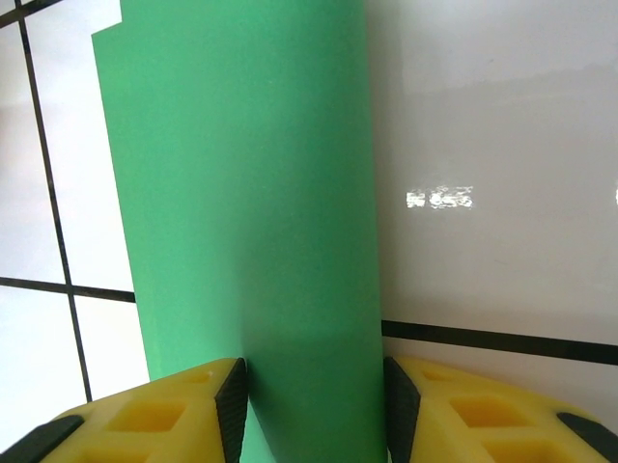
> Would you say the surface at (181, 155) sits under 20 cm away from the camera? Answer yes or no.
yes
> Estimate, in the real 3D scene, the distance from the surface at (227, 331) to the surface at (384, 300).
approx. 4.1 cm
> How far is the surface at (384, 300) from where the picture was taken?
approx. 8.8 cm
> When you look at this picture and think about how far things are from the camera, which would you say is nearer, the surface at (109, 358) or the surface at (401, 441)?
the surface at (401, 441)
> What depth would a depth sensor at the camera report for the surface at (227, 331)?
approx. 9.8 cm
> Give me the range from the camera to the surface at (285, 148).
approx. 7.5 cm
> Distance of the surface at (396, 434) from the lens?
approx. 8.3 cm
